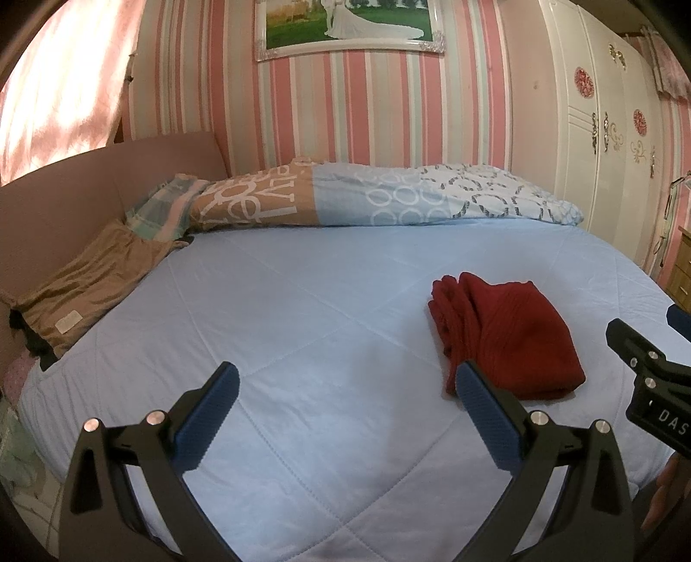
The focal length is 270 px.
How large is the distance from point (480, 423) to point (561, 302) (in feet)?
1.95

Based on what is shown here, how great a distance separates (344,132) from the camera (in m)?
1.65

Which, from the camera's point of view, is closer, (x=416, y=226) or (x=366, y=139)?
(x=416, y=226)

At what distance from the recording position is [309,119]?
5.267ft

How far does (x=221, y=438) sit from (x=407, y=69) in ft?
6.86

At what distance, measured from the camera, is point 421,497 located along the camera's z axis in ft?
0.66

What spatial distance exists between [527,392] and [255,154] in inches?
80.55

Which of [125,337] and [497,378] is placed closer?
[497,378]

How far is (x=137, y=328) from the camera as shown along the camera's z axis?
0.46 m

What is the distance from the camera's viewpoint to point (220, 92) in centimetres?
146.8

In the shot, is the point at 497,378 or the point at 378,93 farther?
the point at 378,93

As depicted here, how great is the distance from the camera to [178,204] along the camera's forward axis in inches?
40.04

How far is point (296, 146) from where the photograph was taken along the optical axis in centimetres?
170.7

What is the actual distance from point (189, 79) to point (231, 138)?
2.069ft

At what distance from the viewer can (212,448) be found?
10.04 inches

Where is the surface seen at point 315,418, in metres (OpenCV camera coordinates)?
(-0.038, 0.171, 0.304)

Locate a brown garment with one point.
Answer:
(86, 281)

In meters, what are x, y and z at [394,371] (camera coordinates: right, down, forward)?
(0.071, 0.128, 0.369)
